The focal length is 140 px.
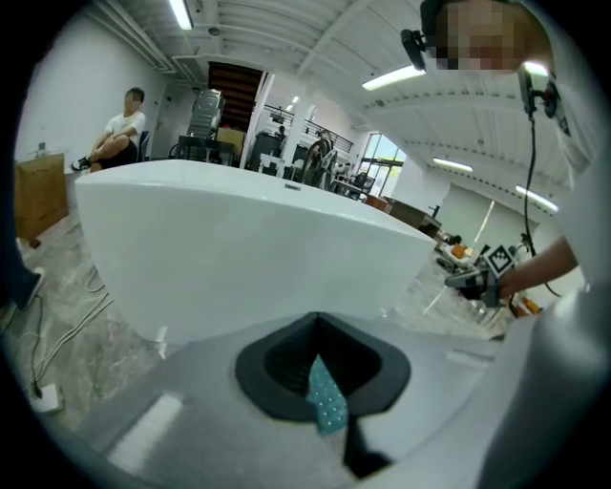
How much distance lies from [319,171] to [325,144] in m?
0.505

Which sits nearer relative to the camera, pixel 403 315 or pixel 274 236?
pixel 274 236

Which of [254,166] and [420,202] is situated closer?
[254,166]

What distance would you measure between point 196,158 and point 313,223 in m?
3.444

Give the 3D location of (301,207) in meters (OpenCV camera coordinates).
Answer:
(-0.022, -0.071, 0.298)

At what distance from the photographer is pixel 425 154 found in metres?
3.617

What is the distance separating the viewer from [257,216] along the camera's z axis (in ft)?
0.884

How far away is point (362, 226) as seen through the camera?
38.8 centimetres

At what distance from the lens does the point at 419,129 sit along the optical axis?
258.1cm

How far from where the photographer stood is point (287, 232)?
1.027 ft

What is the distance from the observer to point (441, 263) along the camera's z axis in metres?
2.555

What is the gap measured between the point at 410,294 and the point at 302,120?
3597 mm

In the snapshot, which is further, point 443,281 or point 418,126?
point 418,126

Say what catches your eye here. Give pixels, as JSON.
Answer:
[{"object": "mat", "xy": [327, 401]}, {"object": "tub wall", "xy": [239, 257]}]

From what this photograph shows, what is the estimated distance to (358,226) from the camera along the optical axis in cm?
38.3

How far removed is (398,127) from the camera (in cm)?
301.1

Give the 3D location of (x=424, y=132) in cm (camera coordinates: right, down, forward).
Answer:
(289.5, -280.8, 257.3)

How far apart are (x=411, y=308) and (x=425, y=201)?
5627mm
